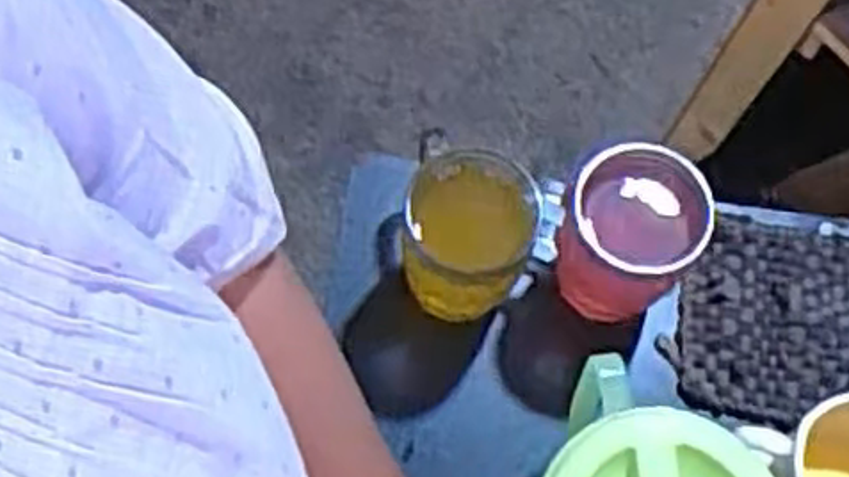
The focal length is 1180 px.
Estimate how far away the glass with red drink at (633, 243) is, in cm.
69.5
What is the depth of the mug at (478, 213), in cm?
69.5
